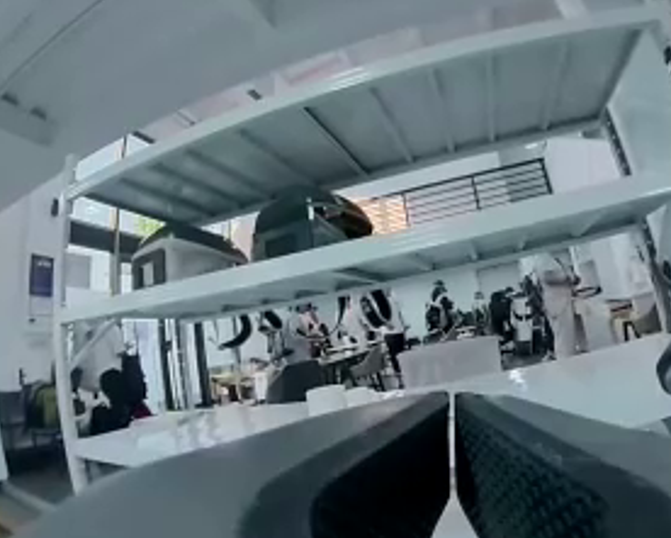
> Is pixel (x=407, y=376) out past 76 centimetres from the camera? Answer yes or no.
yes
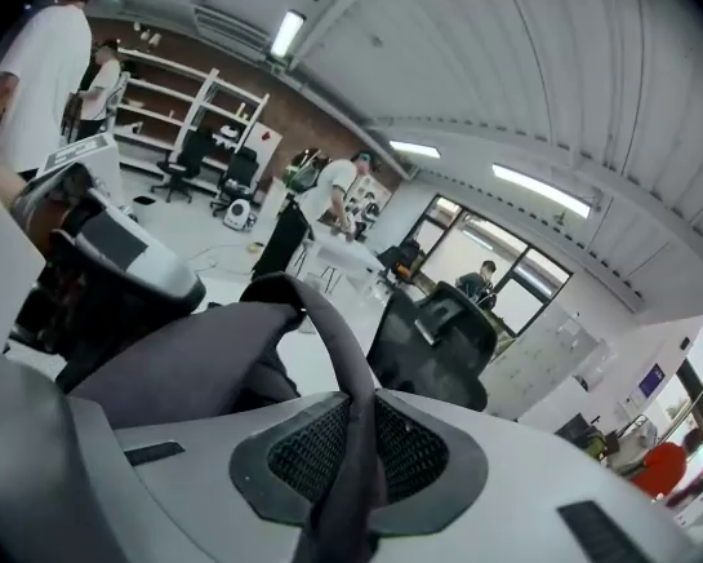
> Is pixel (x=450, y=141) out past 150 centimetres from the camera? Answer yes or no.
yes
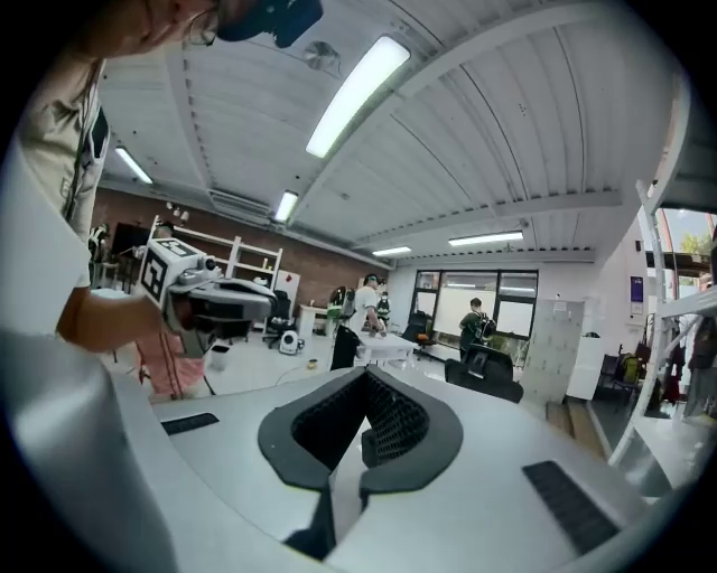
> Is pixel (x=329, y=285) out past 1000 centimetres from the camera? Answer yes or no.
no
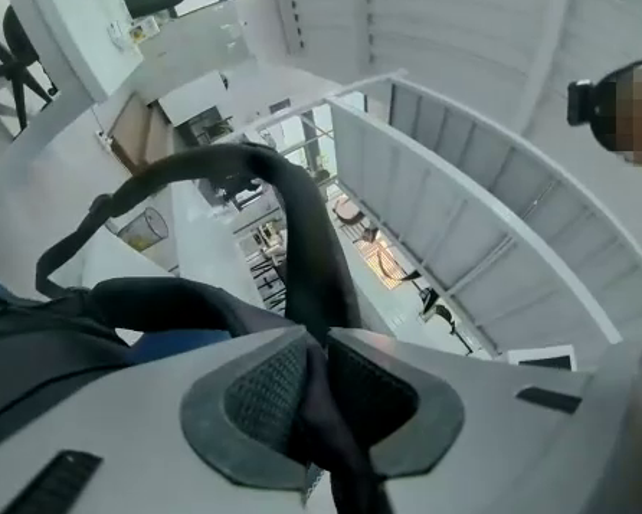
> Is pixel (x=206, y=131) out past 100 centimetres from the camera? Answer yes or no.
yes
